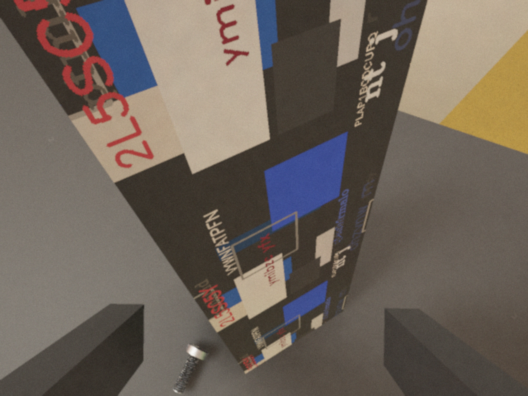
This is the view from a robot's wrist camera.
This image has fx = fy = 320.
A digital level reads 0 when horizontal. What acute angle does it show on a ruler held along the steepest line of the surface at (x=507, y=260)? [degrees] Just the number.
0
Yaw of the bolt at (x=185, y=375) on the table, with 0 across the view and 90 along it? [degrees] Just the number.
65
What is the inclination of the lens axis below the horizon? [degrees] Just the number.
67
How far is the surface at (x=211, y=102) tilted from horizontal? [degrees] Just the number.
72
